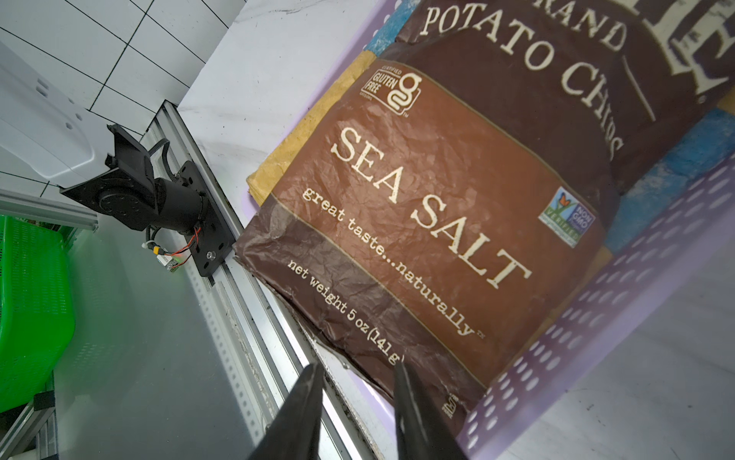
What's the 3D distance point (271, 381) to point (470, 212)?
Options: 27.8 cm | 15.3 cm
27.8 cm
Guess how far point (271, 381) is from the lens.
Options: 29.0 cm | 13.6 cm | 6.4 cm
29.0 cm
Is point (453, 158) or point (146, 74) the nearer one?
Options: point (146, 74) | point (453, 158)
point (453, 158)
